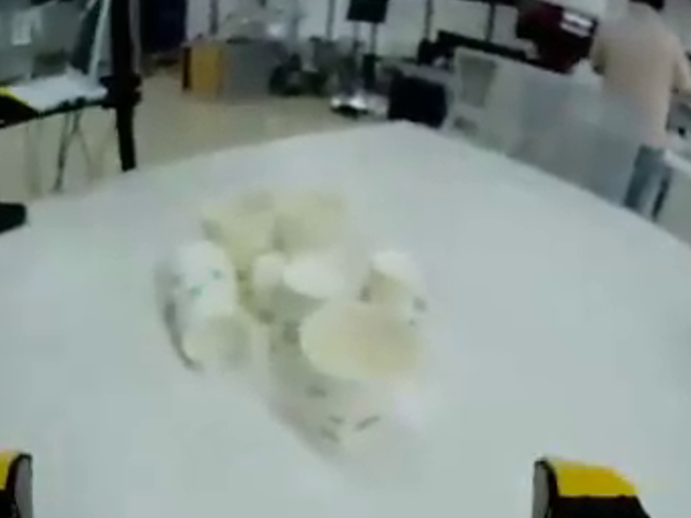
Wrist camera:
[request] How much distance lies between the surface at 181,429 and the surface at 551,27, point to point in m? Digits only.
[reply] 3.090
[request] How much distance lies between the surface at 336,267 and the surface at 377,342, point to point in m? Digits only.
[reply] 0.088
[request] How much distance lies between the surface at 316,336 and the surface at 633,368, point to point in m? Digits only.
[reply] 0.376
[request] In terms of distance to the camera, which is greater: the surface at 181,429 or the surface at 51,94?
[reply] surface at 51,94
[request] The surface at 633,368 and the surface at 377,342: which of them is farther from the lens?
[reply] surface at 633,368
[request] Depth of the surface at 551,27 from the viewer in m? Digits only.
[reply] 2.367
